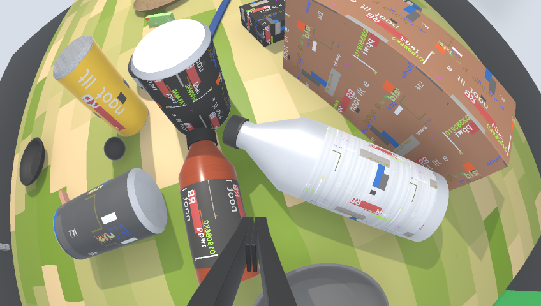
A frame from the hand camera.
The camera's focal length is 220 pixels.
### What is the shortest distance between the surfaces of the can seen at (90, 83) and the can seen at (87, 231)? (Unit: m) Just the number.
0.066

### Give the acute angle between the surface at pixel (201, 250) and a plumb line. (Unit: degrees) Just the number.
66

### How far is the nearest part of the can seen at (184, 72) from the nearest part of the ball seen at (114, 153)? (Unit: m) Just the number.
0.068

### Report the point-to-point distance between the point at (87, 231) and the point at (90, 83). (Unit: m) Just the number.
0.134

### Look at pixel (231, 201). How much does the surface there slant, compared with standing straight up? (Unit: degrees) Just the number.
40

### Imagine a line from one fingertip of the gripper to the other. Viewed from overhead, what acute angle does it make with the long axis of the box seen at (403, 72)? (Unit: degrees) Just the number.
46

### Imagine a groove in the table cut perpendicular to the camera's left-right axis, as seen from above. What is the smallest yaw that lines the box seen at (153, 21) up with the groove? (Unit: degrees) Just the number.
80

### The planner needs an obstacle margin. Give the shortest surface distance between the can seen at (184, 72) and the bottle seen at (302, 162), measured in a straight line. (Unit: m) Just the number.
0.023

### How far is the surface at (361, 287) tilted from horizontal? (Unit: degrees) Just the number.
46

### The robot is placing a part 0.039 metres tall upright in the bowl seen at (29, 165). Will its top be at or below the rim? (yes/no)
no

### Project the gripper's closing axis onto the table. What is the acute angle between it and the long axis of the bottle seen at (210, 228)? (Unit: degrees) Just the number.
75

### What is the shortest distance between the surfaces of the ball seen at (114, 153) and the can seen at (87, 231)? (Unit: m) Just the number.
0.040

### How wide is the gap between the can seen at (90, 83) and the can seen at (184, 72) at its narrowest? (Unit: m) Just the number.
0.036

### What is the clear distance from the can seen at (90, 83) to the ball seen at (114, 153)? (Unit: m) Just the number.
0.006

